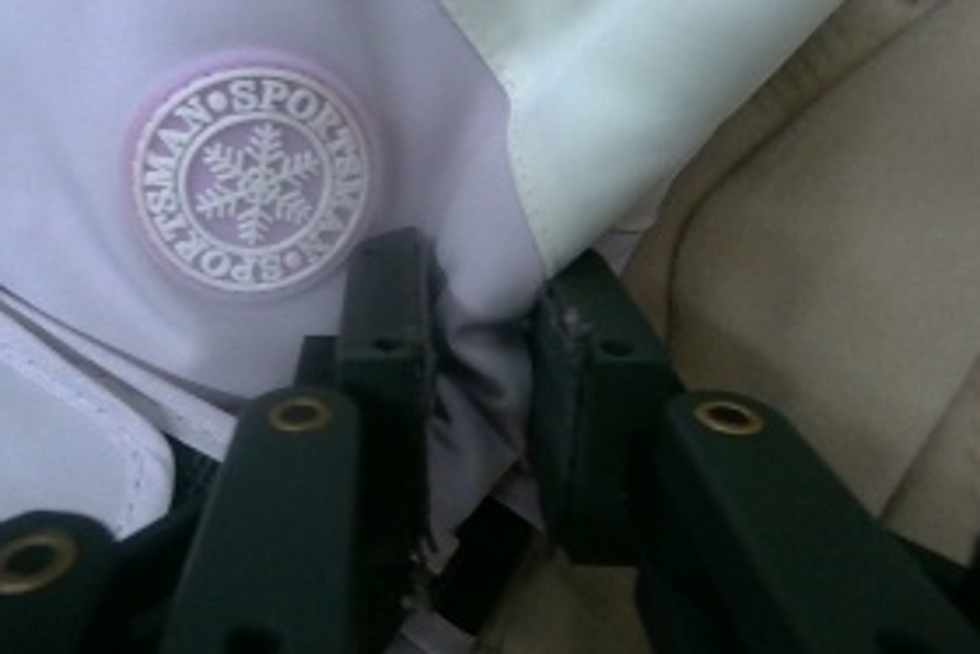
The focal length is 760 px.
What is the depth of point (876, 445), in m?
0.107
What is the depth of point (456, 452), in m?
0.090
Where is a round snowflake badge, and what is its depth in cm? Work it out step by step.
Pixel: (253, 180)
Opposite edges: (168, 259), (332, 96)
Size in pixels = sqrt((332 - 168)**2 + (259 - 96)**2) = 231 px
True size ~ 2.7 cm
Depth = focal length * true size / size in pixels = 760 * 2.7 / 231 = 8.9 cm
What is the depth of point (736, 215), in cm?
12.2
